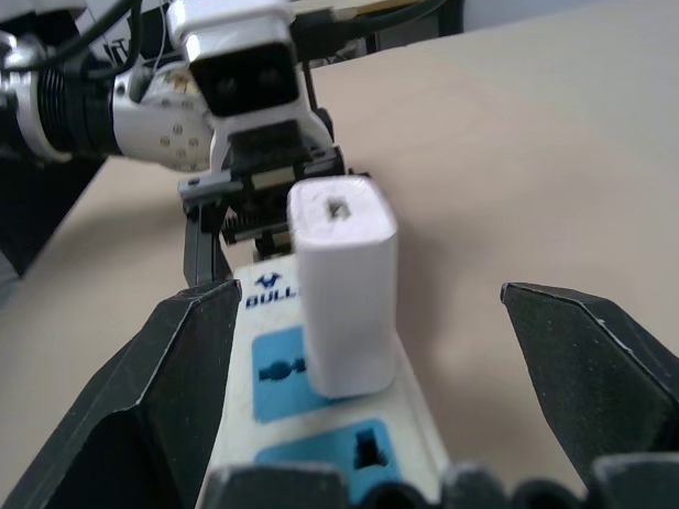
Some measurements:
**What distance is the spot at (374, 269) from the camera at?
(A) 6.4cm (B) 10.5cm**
(B) 10.5cm

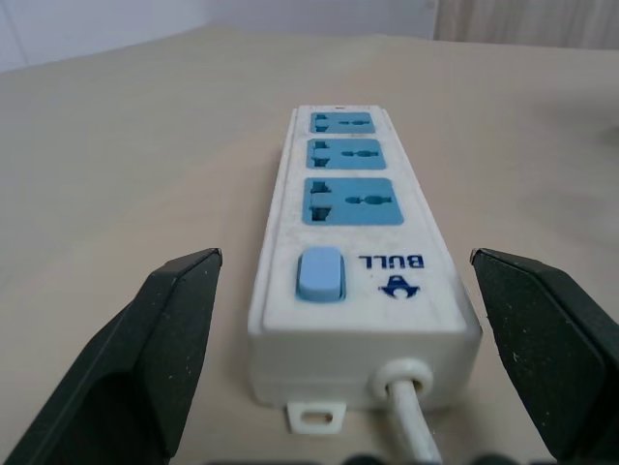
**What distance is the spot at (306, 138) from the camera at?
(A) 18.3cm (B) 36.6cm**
(A) 18.3cm

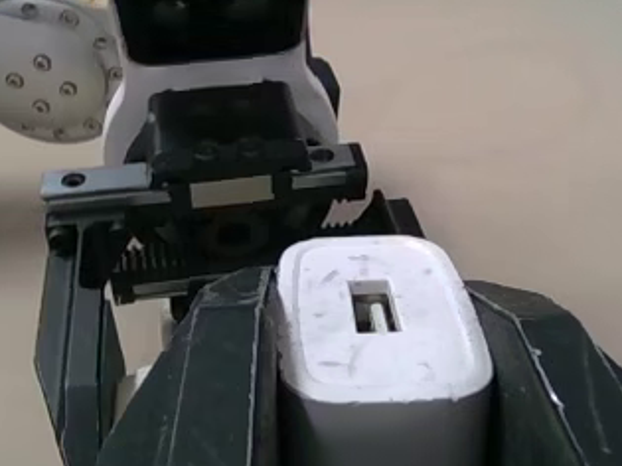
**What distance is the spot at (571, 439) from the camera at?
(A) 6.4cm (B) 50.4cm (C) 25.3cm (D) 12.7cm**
(A) 6.4cm

